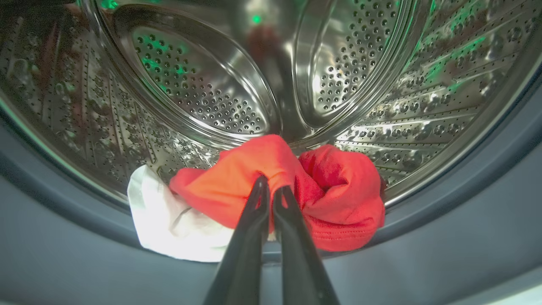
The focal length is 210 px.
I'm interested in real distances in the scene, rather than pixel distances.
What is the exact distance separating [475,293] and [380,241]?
0.051 metres

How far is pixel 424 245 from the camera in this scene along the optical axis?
118 mm

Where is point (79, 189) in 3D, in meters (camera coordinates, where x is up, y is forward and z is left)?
(-0.021, 0.156, 0.150)

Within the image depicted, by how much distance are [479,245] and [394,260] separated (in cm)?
4.4

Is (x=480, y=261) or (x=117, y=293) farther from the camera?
(x=117, y=293)

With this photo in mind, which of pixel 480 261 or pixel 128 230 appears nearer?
pixel 480 261

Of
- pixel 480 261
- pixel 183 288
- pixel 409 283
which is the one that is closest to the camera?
pixel 480 261

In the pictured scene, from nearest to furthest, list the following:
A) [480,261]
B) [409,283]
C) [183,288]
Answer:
[480,261], [409,283], [183,288]

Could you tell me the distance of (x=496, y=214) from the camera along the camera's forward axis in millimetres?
94

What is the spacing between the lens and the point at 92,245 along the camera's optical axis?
0.140 meters

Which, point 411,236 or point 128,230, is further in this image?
point 128,230

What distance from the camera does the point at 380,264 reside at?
0.430 ft

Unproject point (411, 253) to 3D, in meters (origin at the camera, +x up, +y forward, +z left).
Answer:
(-0.054, 0.122, -0.084)

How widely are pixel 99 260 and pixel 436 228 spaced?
0.216 meters

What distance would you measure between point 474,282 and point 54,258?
0.237 meters

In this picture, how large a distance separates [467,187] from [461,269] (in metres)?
0.043

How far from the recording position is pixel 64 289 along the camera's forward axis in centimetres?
11.5

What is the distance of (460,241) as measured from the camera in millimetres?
106

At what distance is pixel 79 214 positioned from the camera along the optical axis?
148 millimetres

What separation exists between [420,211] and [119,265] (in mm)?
205

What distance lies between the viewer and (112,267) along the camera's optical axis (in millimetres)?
139

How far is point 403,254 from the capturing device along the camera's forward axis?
4.90 inches

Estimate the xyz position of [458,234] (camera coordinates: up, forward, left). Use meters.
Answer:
(-0.039, 0.107, -0.100)
